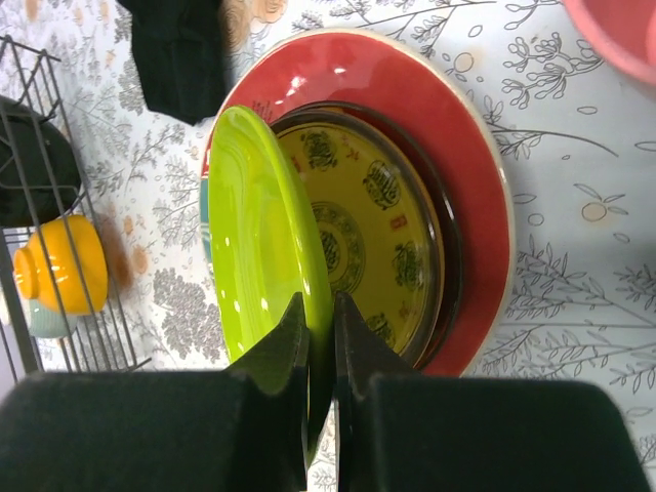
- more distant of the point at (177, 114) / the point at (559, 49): point at (177, 114)
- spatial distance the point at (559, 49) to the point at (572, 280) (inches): 3.8
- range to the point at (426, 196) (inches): 6.6
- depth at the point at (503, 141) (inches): 7.2
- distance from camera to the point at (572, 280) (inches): 6.9
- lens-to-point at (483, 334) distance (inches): 6.9
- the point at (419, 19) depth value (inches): 7.8
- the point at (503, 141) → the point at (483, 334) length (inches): 3.5
